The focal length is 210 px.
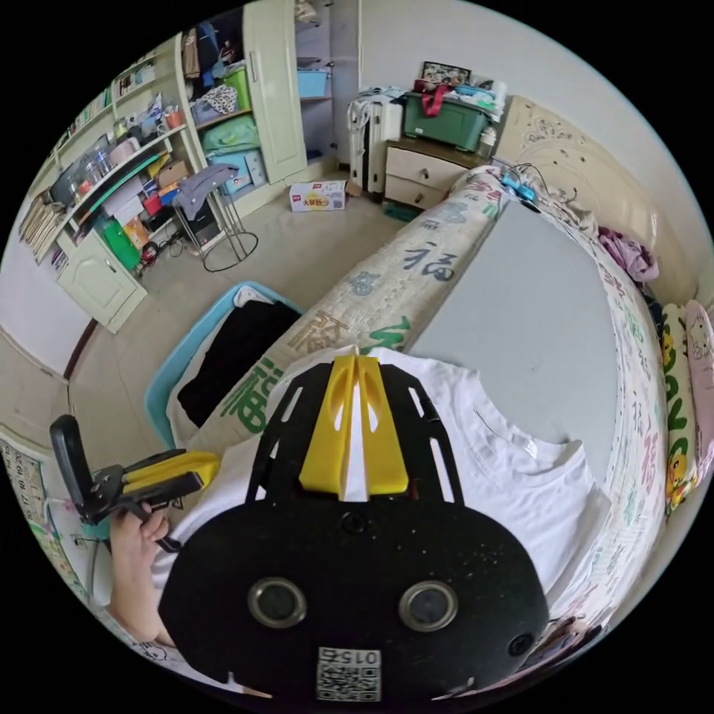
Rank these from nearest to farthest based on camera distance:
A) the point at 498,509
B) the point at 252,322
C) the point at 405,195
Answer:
1. the point at 498,509
2. the point at 252,322
3. the point at 405,195

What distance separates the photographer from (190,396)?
61.0cm

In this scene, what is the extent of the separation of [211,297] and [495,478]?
1847 millimetres

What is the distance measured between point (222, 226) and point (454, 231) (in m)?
2.183

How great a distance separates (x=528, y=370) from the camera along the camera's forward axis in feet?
1.244

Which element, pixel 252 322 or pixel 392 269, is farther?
pixel 252 322

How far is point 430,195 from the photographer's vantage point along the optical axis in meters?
1.328

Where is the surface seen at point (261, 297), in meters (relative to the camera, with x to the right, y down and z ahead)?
(-0.393, -0.278, 0.801)

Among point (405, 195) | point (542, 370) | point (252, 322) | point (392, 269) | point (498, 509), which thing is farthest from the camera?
point (405, 195)

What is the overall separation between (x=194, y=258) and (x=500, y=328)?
8.059ft

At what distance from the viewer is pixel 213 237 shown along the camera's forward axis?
1.601 meters

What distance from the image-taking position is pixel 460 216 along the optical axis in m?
0.652

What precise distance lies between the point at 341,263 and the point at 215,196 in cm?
149.5

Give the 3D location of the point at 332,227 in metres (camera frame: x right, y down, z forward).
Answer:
(-0.206, -1.198, 1.615)

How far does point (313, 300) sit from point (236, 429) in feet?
3.549

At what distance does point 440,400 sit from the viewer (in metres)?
0.349

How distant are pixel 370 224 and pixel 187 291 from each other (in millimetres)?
1714

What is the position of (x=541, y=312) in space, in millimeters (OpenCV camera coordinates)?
(529, -147, 447)

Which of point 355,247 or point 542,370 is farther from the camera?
point 355,247

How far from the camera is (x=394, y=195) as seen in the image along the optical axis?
152.6 cm

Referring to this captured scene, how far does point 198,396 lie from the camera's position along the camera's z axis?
2.014 feet

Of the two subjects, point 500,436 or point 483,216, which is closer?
point 500,436

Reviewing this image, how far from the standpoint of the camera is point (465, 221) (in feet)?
2.081
